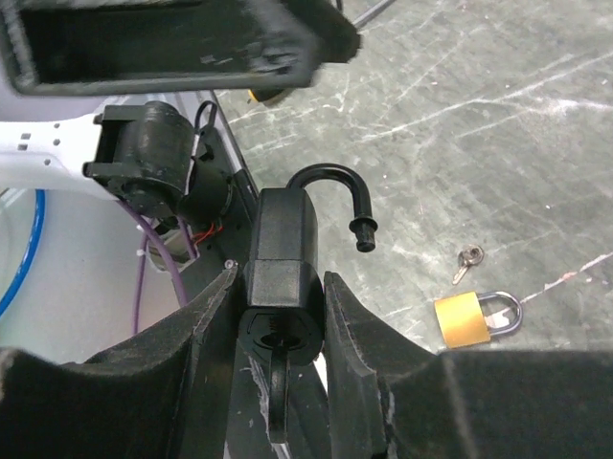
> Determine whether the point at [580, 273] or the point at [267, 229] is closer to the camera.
point at [267, 229]
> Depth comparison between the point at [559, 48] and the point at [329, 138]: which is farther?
point at [329, 138]
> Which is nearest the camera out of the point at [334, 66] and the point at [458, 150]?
point at [458, 150]
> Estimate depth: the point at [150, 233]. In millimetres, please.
426
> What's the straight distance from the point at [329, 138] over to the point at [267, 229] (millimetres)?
297
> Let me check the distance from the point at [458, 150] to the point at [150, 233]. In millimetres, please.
307
